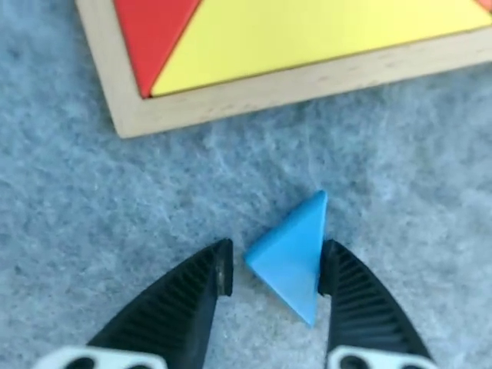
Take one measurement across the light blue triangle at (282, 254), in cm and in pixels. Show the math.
Real span ≈ 2.3 cm
Opposite edges: (248, 251), (319, 258)
Apparent span = √((319 - 248)² + (258 - 251)²) = 71 px
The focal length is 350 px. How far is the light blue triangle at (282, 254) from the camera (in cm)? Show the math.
Distance = focal length × real span / apparent span = 350 × 2.3 / 71 = 11.3 cm
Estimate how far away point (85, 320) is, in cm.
12.2
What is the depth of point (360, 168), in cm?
11.2
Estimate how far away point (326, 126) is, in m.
0.108
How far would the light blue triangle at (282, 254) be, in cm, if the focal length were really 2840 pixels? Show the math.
Distance = focal length × real span / apparent span = 2840 × 2.3 / 71 = 92.0 cm
